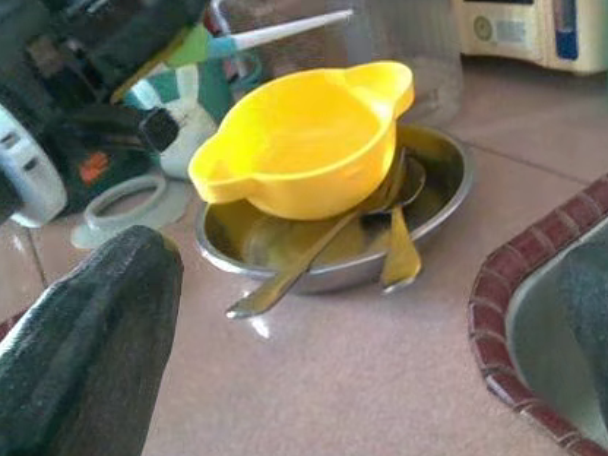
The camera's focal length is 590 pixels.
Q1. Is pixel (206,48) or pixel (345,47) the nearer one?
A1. pixel (206,48)

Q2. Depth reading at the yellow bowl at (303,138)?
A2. 0.364 m

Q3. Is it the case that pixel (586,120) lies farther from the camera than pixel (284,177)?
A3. yes

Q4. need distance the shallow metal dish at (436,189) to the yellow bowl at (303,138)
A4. 0.089 m

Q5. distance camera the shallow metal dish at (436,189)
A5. 0.330 m

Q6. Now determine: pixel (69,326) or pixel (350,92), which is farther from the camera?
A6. pixel (350,92)

